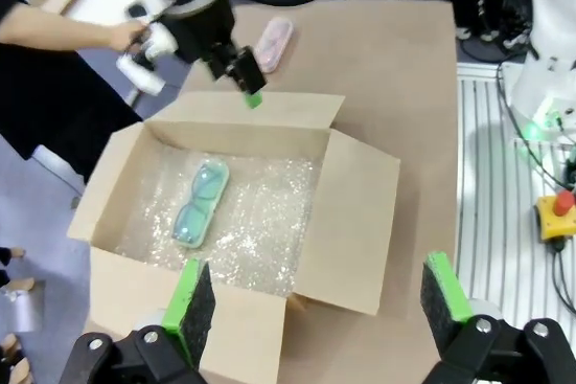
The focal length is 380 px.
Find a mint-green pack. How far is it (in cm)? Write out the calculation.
Location: (200, 203)
Edges: (183, 245), (218, 159)
Span in the image = √((218 − 183)² + (245 − 159)²) = 93 px
Physical span ≈ 16.1 cm
Distance = focal length × physical span ÷ span in the image = 380 × 16.1 ÷ 93 = 65.8 cm
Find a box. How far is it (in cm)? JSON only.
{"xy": [354, 219], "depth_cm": 49.8}
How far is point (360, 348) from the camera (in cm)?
48.1
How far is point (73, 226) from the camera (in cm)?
60.0
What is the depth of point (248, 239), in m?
0.59
